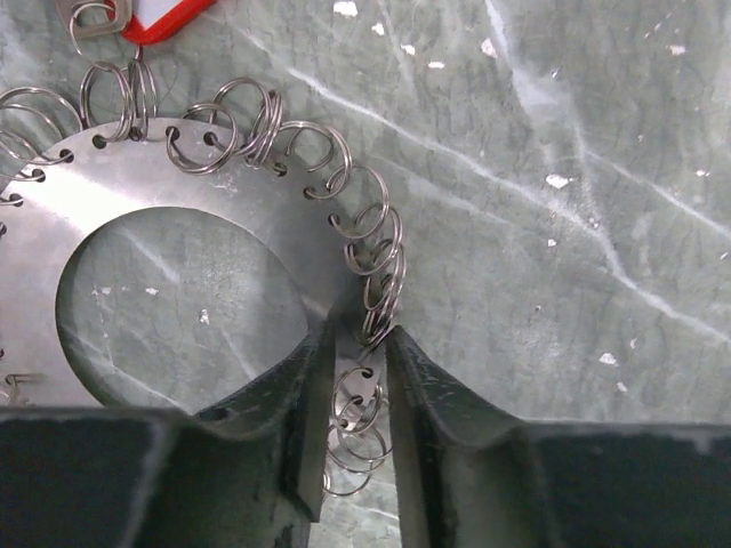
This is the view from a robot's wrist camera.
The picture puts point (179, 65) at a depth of 5.3 inches.
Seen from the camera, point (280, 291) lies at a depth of 6.1 inches.
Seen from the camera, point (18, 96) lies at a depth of 5.4 inches.
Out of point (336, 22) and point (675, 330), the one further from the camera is point (675, 330).
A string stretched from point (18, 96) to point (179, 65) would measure 2.1 inches.
